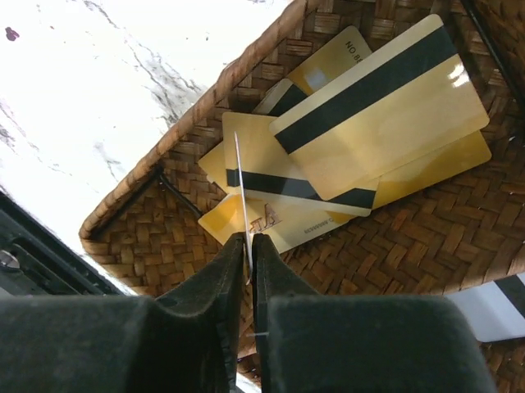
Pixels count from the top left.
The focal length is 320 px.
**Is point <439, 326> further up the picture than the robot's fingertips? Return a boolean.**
false

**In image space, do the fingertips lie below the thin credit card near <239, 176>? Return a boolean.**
true

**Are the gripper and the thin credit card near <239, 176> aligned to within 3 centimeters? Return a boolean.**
true

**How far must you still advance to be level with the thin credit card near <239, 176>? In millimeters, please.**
49 millimeters

